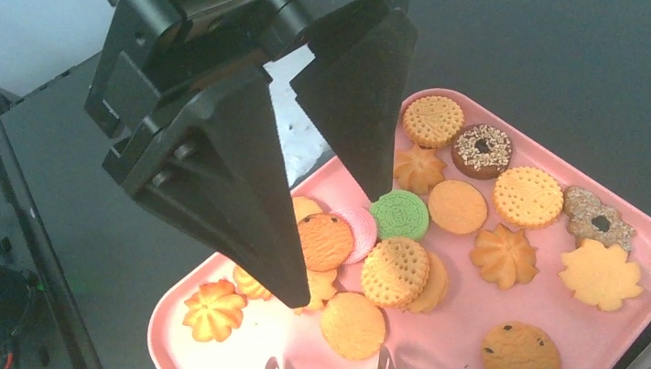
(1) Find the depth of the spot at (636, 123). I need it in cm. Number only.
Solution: 30.6
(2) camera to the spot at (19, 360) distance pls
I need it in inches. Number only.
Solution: 10.9
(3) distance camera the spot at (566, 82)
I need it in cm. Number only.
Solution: 33.4
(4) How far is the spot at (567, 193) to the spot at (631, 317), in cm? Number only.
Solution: 8.4
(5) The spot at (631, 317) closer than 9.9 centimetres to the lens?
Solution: nope
